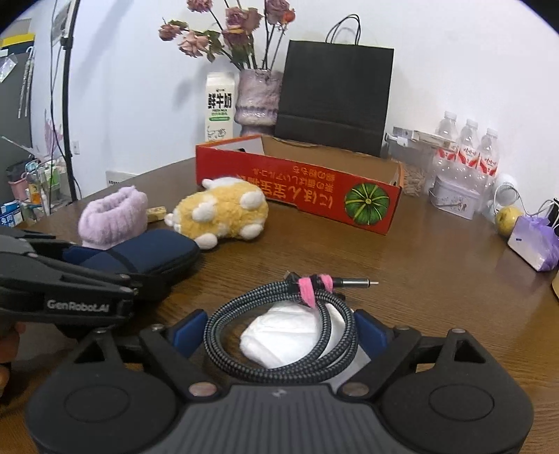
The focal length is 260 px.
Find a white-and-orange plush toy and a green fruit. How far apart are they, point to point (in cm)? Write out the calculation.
White-and-orange plush toy: pixel (231, 209), depth ≈ 25.2 cm
Green fruit: pixel (367, 202), depth ≈ 31.9 cm
Offset across the image ≈ 16.2 cm
Depth offset = 31.9 − 25.2 = 6.7 cm
Straight-line distance = √(offset across the image² + depth offset²) = √(16.2² + 6.7²) = 17.5 cm
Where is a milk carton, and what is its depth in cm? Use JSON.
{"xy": [220, 87], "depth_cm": 52.6}
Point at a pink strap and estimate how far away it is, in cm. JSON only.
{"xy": [305, 286], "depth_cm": 15.4}
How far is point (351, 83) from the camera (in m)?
0.459
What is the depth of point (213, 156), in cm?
38.5
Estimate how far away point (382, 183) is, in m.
0.298
